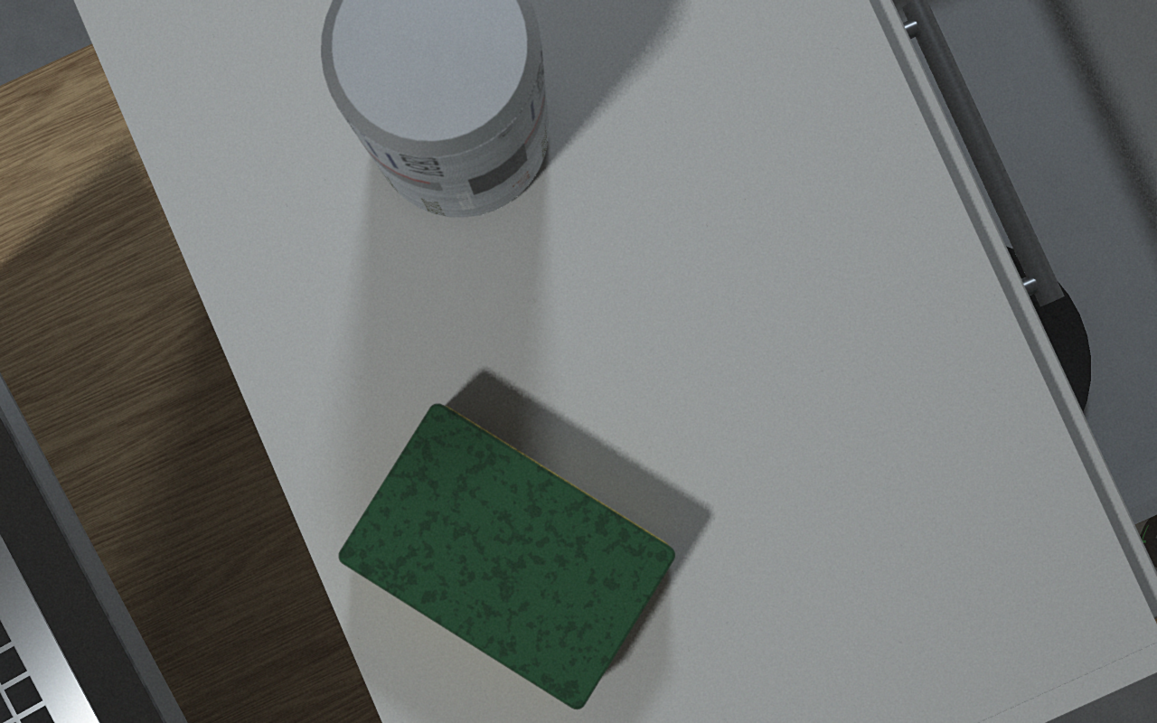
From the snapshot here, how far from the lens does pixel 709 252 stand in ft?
1.894

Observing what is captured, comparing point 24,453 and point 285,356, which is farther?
point 24,453

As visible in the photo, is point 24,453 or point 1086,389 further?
point 1086,389

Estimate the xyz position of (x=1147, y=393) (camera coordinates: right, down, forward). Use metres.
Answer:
(0.326, 0.018, 0.885)

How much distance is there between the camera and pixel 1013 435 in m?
0.573

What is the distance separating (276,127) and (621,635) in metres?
0.228

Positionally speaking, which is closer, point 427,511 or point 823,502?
point 427,511

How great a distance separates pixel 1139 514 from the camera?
2.513ft

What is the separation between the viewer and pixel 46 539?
739 millimetres

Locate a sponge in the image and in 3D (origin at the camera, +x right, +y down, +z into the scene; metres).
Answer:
(507, 555), at (-0.024, 0.067, 0.533)

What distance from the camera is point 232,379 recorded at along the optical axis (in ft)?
2.947

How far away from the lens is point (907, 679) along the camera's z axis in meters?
0.567

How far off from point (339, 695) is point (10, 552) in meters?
0.201

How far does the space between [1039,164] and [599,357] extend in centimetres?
42.5

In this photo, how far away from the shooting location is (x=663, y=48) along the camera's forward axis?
58.2 cm

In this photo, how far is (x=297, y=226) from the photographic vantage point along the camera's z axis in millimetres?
578

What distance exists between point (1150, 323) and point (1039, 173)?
4.20 inches

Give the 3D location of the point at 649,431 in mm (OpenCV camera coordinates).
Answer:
(26, 26, 573)
